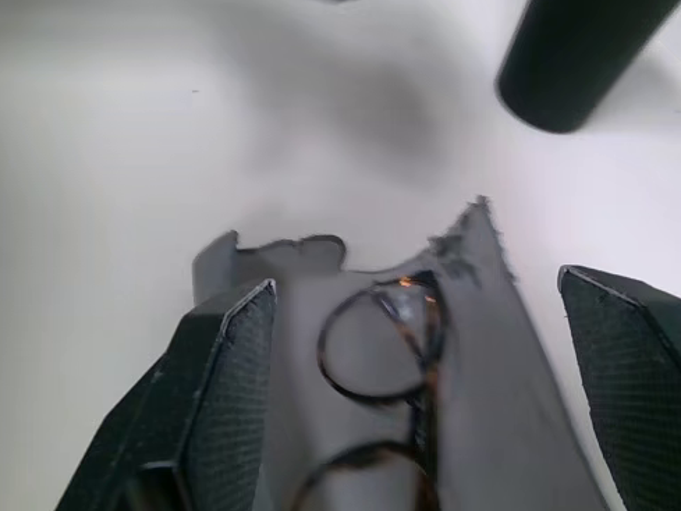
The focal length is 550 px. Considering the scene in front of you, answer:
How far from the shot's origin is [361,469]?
181 millimetres

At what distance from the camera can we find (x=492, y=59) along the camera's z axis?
0.335m

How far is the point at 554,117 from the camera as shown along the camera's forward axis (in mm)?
301

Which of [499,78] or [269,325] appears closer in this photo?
[269,325]

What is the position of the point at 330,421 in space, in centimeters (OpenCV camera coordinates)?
(-0.3, 5.7, 18.9)

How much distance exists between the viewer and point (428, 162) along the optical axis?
0.269m

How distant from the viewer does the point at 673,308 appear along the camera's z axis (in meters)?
0.074

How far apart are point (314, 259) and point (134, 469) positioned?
0.540ft

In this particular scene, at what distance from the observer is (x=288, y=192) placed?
9.35 inches

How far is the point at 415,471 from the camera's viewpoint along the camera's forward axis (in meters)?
0.183

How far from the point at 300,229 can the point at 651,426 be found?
0.171 metres

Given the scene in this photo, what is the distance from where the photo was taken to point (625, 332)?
7.7cm

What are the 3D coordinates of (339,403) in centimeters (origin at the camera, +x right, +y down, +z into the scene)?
(0.0, 5.2, 19.3)

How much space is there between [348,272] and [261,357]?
0.431 feet

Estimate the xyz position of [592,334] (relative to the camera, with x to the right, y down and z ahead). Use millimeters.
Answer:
(42, 13, 89)

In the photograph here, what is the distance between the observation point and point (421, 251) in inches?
9.25

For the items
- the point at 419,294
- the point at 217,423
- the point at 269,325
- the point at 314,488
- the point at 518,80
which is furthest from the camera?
the point at 518,80

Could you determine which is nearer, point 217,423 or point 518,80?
point 217,423

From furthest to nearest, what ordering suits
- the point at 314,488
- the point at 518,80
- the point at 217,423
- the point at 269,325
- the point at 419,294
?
the point at 518,80
the point at 419,294
the point at 314,488
the point at 269,325
the point at 217,423

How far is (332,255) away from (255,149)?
2.49 inches

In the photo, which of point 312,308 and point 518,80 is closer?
point 312,308

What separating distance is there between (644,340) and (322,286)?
15.2 centimetres

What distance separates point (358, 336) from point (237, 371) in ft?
0.438
